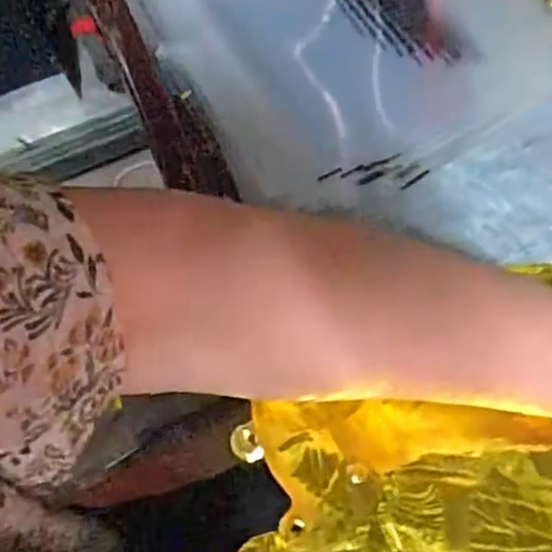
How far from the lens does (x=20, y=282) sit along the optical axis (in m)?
0.22

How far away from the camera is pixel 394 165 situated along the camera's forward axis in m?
0.38

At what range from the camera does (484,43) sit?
40.7 cm

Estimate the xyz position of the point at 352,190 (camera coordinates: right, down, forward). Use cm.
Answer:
(4.3, -4.8, 37.4)

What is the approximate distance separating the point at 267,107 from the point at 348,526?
22.9cm

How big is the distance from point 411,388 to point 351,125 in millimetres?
169

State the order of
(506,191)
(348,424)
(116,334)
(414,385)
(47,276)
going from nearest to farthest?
(47,276) → (116,334) → (414,385) → (348,424) → (506,191)

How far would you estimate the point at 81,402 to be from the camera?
254 mm

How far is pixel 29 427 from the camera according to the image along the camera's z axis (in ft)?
0.80

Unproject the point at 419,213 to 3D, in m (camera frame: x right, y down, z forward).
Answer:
(0.078, -0.035, 0.366)

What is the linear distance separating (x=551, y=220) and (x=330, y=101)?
0.14 m

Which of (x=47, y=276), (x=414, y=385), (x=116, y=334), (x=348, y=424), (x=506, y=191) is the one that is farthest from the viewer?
(x=506, y=191)

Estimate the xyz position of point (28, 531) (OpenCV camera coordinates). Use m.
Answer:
(-0.096, 0.098, 0.286)

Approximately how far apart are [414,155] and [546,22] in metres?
0.14

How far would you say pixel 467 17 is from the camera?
0.41m

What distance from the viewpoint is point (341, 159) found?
0.38 m

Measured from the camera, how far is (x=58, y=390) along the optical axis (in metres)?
0.24

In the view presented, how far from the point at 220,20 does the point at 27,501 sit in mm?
287

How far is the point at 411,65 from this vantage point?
40.3cm

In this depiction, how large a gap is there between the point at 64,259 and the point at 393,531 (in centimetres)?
17.7

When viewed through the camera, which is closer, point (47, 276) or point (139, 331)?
point (47, 276)

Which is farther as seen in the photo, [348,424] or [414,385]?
[348,424]

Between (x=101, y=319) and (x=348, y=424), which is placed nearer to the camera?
(x=101, y=319)
